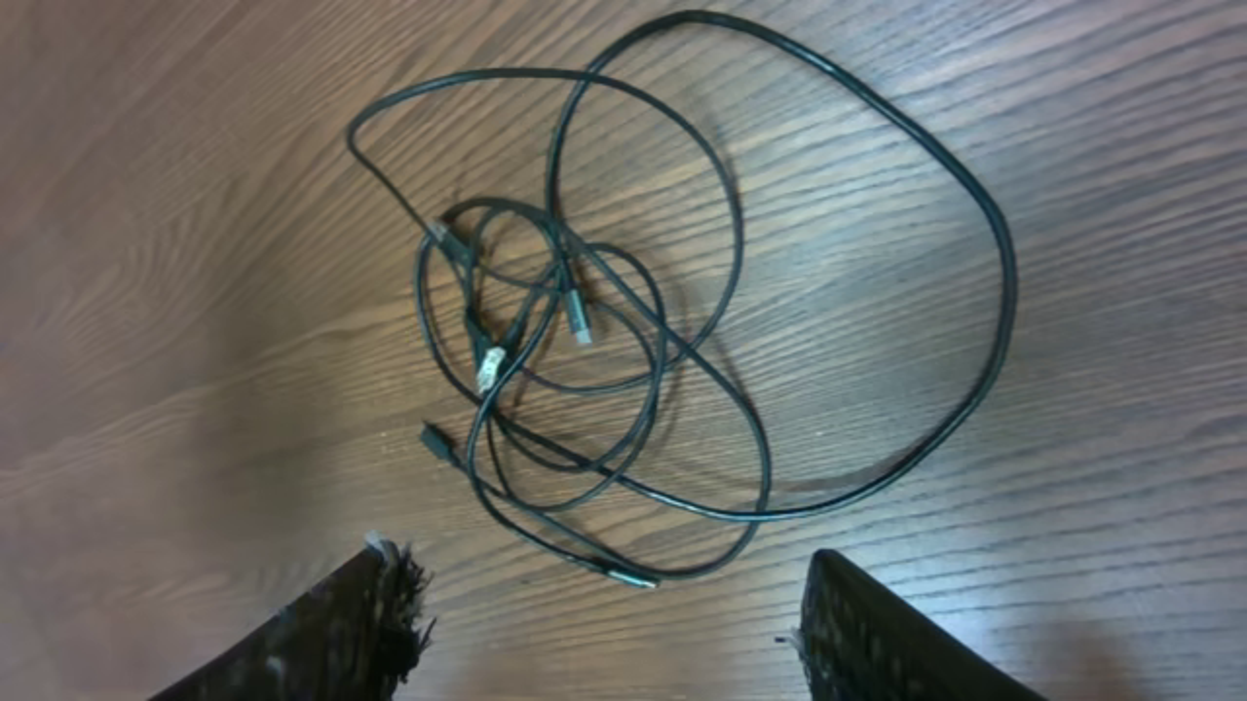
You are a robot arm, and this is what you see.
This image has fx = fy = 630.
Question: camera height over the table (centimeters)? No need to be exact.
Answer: Approximately 30 cm.

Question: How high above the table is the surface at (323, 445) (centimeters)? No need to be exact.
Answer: Approximately 0 cm.

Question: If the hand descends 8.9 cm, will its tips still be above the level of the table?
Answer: Yes.

